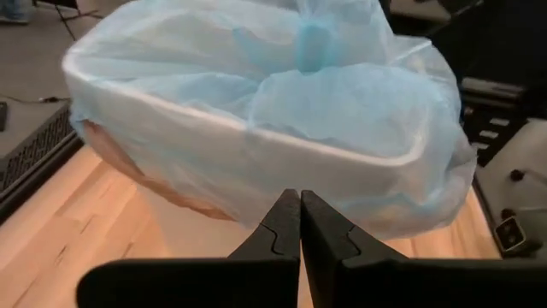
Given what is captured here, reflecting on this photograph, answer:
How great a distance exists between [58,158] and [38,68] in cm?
238.5

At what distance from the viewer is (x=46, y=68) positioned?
2.179 metres

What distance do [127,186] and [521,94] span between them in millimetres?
950

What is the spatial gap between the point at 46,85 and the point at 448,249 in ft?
8.561

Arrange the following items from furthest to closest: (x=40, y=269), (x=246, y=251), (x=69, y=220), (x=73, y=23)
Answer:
(x=73, y=23)
(x=69, y=220)
(x=40, y=269)
(x=246, y=251)

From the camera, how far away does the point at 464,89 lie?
733 mm

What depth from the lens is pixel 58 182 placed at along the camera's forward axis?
440 mm

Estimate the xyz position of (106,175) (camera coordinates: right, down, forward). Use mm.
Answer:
(-281, 31, 457)

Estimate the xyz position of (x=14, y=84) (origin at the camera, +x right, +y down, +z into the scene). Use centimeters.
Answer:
(-190.5, -52.9, 199.8)

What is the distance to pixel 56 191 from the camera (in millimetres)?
429

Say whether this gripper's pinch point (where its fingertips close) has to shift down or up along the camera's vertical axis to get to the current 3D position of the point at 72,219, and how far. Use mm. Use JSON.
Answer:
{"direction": "down", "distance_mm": 72}

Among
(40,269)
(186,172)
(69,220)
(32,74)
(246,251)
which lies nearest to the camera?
(246,251)

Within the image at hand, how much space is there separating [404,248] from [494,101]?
56.4 cm

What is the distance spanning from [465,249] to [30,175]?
69.0cm

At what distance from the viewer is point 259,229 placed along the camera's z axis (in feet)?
0.237

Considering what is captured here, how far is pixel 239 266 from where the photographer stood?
0.035 m

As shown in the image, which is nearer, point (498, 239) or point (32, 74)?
point (498, 239)

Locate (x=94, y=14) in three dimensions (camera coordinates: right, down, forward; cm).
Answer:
(-198.6, -156.4, 300.0)

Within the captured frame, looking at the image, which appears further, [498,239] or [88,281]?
[498,239]

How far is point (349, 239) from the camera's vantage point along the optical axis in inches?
2.65

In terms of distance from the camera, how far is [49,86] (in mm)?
2012

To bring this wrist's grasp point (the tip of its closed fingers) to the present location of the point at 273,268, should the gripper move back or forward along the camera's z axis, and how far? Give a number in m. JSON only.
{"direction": "back", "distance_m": 0.075}

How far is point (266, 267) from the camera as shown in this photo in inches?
1.37

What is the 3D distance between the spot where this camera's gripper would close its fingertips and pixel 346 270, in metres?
0.054

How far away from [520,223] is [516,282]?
493mm

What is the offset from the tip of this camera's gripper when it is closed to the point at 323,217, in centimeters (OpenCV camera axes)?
(0.4, -0.2, -3.0)
